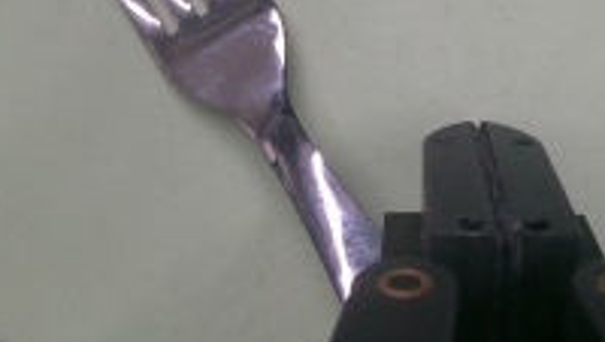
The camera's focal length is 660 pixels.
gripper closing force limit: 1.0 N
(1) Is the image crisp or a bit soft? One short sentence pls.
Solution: The image is a bit soft and low in detail.
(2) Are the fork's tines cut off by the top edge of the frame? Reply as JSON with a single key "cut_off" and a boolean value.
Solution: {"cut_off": true}
(3) Depth to the spot at (107, 164), please.
Solution: 12.5 centimeters
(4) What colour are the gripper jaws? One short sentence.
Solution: The gripper jaws are black.
(5) Does the gap between the lens and the spot at (282, 107) exceed 5 centimeters?
Solution: Yep
(6) Tell me how far it is between the spot at (273, 13) and the fork near (207, 52).
Solution: 1.4 centimeters
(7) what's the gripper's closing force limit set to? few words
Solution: It's set to 1.0 N
(8) If I'm looking through this camera, how far away is the spot at (49, 55)?
Solution: 13.1 centimeters
